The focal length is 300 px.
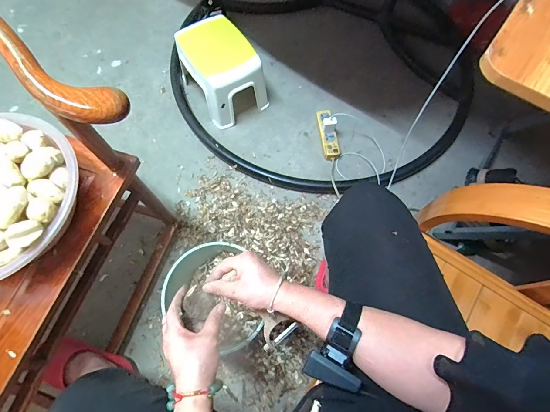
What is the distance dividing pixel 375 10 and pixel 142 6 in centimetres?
103.5

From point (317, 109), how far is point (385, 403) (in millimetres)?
986

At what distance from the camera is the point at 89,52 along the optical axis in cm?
125.2

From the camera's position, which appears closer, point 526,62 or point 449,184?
point 526,62

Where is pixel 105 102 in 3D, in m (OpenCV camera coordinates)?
(-0.225, -0.138, 0.402)

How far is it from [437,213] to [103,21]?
157.3 cm

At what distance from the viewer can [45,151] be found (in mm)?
503

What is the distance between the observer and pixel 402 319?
1.219 feet

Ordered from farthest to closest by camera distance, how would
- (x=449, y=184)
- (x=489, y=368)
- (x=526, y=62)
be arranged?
(x=449, y=184)
(x=526, y=62)
(x=489, y=368)

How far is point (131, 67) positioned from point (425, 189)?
47.49 inches

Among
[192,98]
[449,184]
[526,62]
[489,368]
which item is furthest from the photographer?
[192,98]

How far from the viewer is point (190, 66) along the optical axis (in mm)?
996

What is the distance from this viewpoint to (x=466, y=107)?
1.112 metres

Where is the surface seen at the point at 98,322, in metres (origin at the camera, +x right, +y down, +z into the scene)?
(-0.501, 0.331, 0.857)

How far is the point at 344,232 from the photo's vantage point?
48.6cm

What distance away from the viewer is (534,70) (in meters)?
0.339

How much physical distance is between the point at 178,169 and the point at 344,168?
1.888 ft

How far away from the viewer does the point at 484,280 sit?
55.4cm

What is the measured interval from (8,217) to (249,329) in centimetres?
46.5

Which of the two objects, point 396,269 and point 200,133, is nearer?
point 396,269

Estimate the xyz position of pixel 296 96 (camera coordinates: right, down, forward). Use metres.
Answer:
(0.083, -0.430, 1.181)

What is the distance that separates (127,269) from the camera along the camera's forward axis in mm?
896
